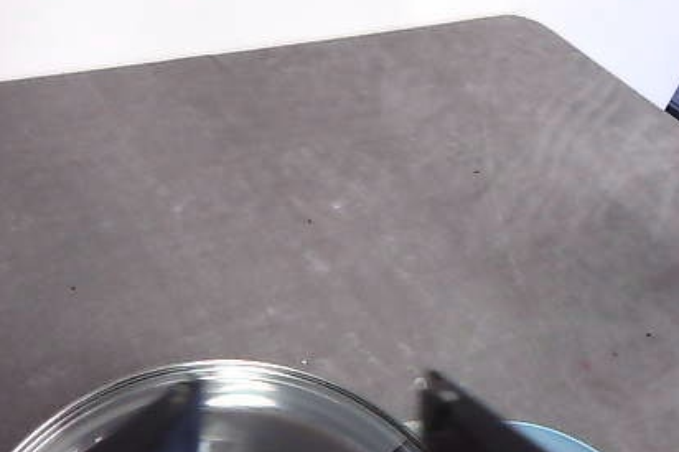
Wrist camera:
Question: Which way is the lid at 254,428, left or right of the gripper jaws?
Answer: left

Question: How far is the lid at 254,428 beyond where the jaws currently end, along the gripper axis? In m, please. Leave out the unit.
Answer: 0.228

